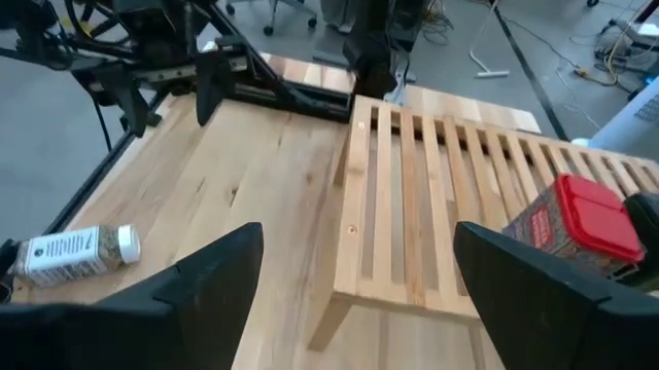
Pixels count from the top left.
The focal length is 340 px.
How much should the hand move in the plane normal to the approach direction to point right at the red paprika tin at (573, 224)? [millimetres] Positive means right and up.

150, -46

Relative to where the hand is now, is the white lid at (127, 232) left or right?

left

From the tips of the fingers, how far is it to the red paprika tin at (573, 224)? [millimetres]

186

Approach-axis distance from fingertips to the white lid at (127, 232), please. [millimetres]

253

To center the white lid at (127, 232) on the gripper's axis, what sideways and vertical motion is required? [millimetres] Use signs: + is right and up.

-250, -136

